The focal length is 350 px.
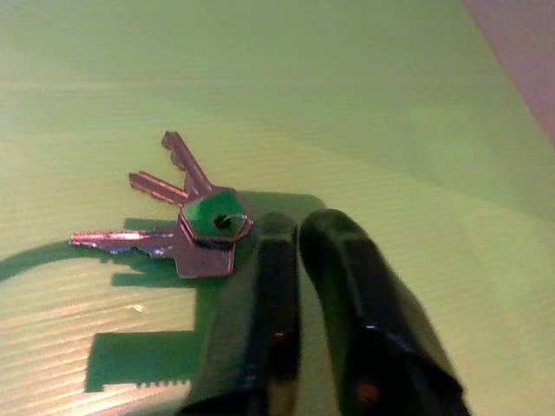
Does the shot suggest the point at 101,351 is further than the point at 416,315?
Yes

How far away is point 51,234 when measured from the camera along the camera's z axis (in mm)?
111

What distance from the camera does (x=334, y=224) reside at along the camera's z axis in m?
0.09

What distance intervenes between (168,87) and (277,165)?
5.6 centimetres

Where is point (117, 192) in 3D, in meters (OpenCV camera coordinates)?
(-0.056, -0.005, 0.122)

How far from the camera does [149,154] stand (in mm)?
131

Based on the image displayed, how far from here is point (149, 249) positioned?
0.368ft

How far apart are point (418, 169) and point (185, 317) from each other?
12.6 centimetres

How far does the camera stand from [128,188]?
0.12 metres

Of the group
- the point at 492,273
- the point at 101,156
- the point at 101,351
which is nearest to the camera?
the point at 101,351

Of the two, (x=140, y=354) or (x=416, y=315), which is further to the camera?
(x=140, y=354)

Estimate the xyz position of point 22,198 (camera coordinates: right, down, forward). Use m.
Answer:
(-0.083, -0.003, 0.113)

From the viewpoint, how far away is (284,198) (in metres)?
0.14

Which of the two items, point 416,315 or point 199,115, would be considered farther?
point 199,115

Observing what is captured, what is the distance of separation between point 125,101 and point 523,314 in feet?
0.63

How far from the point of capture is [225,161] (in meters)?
0.14

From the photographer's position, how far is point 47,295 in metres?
0.10

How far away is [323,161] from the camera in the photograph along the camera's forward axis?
0.15m

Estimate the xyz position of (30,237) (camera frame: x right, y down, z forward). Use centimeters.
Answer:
(-7.8, 1.0, 10.9)

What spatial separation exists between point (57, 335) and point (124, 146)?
2.65 inches

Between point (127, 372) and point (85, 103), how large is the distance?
0.324 ft

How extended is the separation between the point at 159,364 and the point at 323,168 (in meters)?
0.10

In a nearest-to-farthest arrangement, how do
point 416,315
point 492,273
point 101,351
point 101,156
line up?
point 416,315 → point 101,351 → point 101,156 → point 492,273
